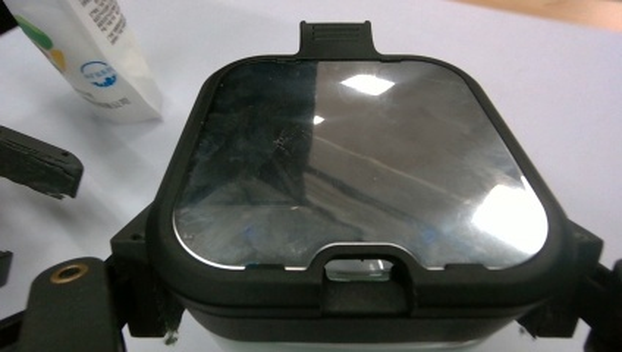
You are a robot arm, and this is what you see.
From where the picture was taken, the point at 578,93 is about 19.6 centimeters away.
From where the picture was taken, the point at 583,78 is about 20.2 centimeters away.
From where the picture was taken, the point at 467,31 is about 24.5 centimeters away.
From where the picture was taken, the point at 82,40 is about 17.8 centimeters away.
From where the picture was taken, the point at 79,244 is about 17.4 centimeters away.
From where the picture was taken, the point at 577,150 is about 17.2 centimeters away.
